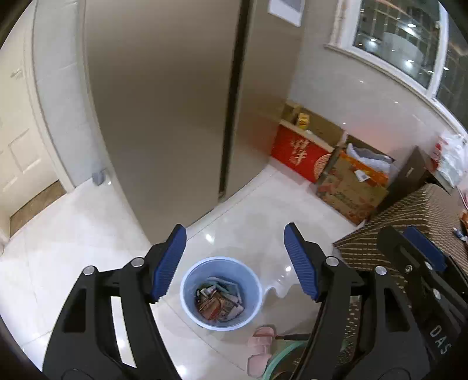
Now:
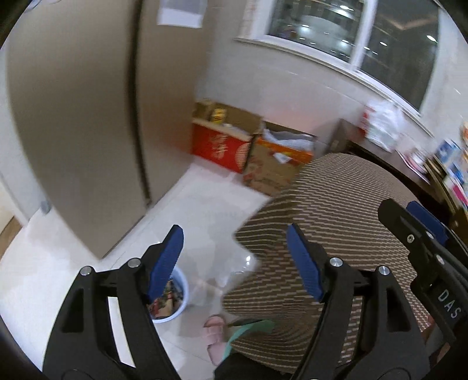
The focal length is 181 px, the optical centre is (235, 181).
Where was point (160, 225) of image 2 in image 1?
[226, 223]
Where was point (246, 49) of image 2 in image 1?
[334, 58]
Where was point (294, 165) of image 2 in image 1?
[371, 186]
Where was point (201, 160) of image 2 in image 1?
[277, 163]
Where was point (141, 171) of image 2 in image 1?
[223, 162]
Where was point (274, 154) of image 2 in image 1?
[356, 170]
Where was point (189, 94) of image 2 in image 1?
[282, 93]
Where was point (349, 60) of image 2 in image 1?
[427, 87]
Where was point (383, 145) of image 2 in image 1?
[450, 180]
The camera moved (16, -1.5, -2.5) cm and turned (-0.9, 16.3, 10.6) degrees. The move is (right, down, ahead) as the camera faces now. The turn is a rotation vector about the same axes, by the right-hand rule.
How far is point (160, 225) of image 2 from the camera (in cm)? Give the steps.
In image 1: (226, 223)
Lens distortion: too large to triangulate
Depth ~ 89.9 cm
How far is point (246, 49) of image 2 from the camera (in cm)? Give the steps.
In image 1: (334, 58)
Lens distortion: too large to triangulate
Depth ~ 96.9 cm
